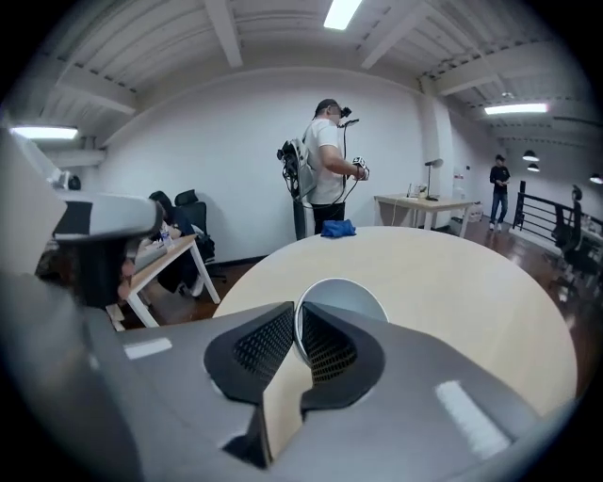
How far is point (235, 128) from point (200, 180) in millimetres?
758

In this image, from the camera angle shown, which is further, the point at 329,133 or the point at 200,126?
the point at 200,126

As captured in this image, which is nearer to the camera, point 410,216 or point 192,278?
point 192,278

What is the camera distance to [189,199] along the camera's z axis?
1451 mm

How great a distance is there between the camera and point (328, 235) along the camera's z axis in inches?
25.01

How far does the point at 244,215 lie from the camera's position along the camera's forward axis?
5.571ft

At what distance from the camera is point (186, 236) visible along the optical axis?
1.036 m

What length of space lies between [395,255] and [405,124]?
2409mm

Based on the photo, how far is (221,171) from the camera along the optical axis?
1476 millimetres

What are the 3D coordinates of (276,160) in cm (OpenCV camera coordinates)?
(-32.5, -90.7, 153.6)

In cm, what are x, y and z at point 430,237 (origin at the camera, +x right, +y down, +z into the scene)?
(55.2, 0.3, 49.9)

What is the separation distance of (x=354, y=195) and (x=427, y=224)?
0.962 meters

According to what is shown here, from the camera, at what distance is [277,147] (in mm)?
1480

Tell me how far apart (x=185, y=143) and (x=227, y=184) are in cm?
82.0

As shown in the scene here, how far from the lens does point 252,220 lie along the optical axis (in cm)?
173.7

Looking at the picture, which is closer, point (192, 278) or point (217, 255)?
point (192, 278)

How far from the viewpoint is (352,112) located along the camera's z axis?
1406mm

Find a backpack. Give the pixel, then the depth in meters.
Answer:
[303, 171], 0.882 meters
